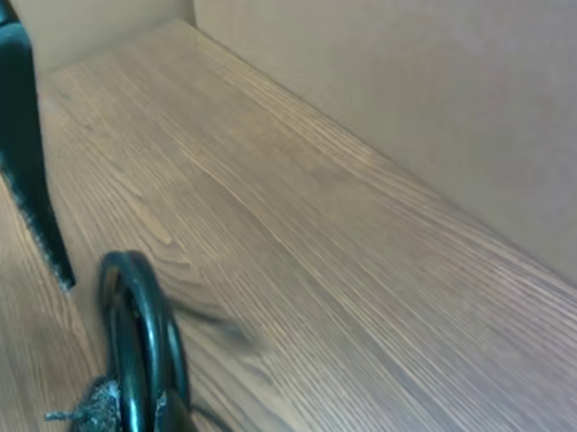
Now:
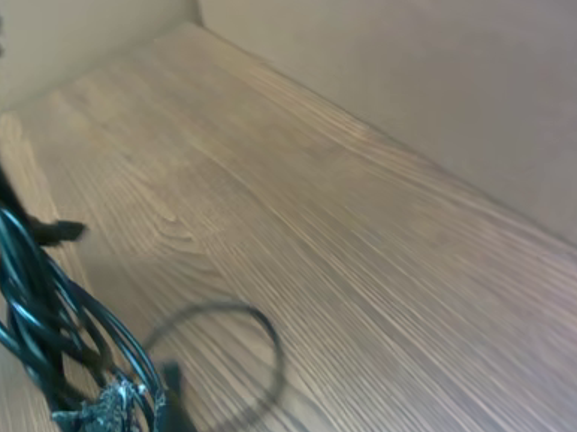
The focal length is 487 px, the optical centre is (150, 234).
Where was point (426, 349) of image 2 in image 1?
[448, 407]
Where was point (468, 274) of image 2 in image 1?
[487, 324]
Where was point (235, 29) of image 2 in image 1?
[232, 32]
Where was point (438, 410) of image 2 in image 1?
out of view
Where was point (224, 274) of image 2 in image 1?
[227, 308]
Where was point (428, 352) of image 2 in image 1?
[450, 410]
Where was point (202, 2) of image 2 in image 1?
[197, 0]
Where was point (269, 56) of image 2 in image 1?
[269, 65]
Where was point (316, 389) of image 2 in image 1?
out of view
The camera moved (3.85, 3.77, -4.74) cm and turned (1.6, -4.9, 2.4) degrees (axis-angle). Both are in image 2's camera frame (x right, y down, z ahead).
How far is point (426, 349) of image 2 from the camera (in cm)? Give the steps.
Same point in image 1: (448, 407)
Lens distortion: small
With the camera's turn undone = (448, 407) rotated by (-1.6, 4.9, -2.4) degrees = (520, 419)
Parallax in x = 520 − 426 = 94 px
Pixels from centre = 520 − 150 = 370 px
Depth = (focal length × move right − pixels from centre × move ahead) ÷ parallax = (487 × 3.85 − 370 × (-4.74)) ÷ 94 = (1874.95 − (-1753.8)) ÷ 94 = 3628.75 ÷ 94 = 38.6 cm
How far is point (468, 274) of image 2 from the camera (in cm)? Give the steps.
Same point in image 1: (487, 324)
Lens distortion: small
With the camera's turn undone = (487, 324) rotated by (-1.6, 4.9, -2.4) degrees = (559, 329)
Parallax in x = 559 − 468 = 91 px
Pixels from centre = 559 − 150 = 409 px
Depth = (focal length × move right − pixels from centre × move ahead) ÷ parallax = (487 × 3.85 − 409 × (-4.74)) ÷ 91 = (1874.95 − (-1938.66)) ÷ 91 = 3813.61 ÷ 91 = 41.9 cm
